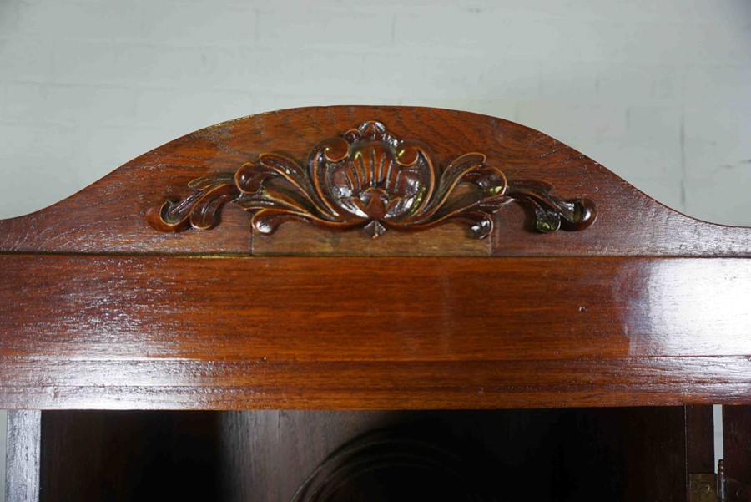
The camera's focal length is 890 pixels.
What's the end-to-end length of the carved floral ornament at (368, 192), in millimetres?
370 mm
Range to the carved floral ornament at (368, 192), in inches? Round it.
29 in
